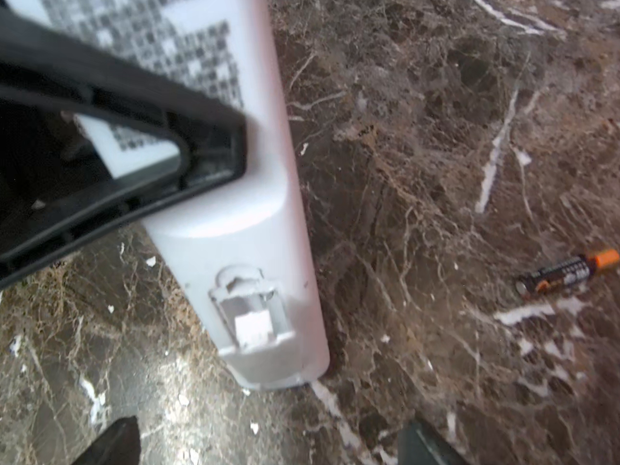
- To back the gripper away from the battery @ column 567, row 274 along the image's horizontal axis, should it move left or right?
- left
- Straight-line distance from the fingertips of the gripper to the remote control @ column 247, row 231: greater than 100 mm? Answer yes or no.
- no
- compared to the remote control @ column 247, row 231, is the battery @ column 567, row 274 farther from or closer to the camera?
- farther
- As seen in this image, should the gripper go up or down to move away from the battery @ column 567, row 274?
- down
